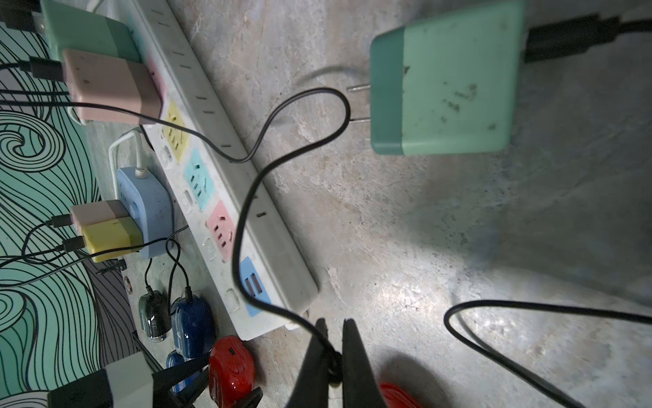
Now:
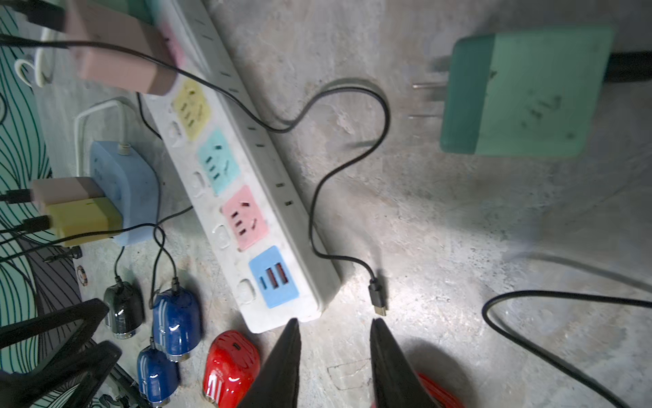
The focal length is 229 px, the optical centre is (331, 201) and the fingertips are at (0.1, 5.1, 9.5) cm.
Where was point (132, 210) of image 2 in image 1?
[149, 227]
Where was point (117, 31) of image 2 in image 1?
[106, 74]
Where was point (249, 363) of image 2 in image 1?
[241, 368]
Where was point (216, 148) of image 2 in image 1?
[196, 168]
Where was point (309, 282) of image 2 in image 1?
[278, 291]
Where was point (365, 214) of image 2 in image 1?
[332, 221]
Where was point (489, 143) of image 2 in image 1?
[413, 142]
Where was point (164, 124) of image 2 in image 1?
[159, 149]
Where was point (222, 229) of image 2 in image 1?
[209, 242]
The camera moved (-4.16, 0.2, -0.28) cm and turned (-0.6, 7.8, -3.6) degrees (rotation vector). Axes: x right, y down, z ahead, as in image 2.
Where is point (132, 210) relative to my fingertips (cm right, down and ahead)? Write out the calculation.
Same point in image 1: (149, 227)
Lens distortion: small
Corrected for the turn = (149, 227) rotated by (0.6, -7.8, 3.6) degrees = (90, 214)
Shift in x = 90 - 132 = -42 px
Pixels from centre = 90 - 331 = -241 px
Depth = (focal length * move right - pixels from centre * move ahead) / shift = (229 * (-4.16) - (-241) * (-0.28)) / (-42) = (-952.64 - 67.48) / (-42) = -1020.12 / (-42) = 24.3 cm
Right of the camera = (x - centre x) * depth / focal length = (132 - 331) * 24.3 / 229 = -21.1 cm
Down from the camera = (y - centre y) * depth / focal length = (210 - 201) * 24.3 / 229 = 1.0 cm
From the fingertips = (right, down, depth) - fingertips = (-21.1, 1.0, 24.3) - (0.1, 5.1, 9.5) = (-21.2, -4.1, 14.8) cm
Between the fingers? no
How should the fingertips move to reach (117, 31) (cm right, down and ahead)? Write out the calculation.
Same point in image 1: (106, 74)
Lens distortion: small
Corrected for the turn = (106, 74) rotated by (0.6, -7.8, 3.6) degrees = (44, 32)
Shift in x = 44 - 117 = -73 px
Pixels from centre = 44 - 331 = -287 px
Depth = (focal length * move right - pixels from centre * move ahead) / shift = (229 * (-4.16) - (-287) * (-0.28)) / (-73) = (-952.64 - 80.36) / (-73) = -1033 / (-73) = 14.2 cm
Right of the camera: about -13.3 cm
Down from the camera: about -9.9 cm
From the fingertips = (right, down, depth) - fingertips = (-13.3, -9.9, 14.2) - (0.1, 5.1, 9.5) = (-13.4, -15.0, 4.7) cm
Between the fingers? no
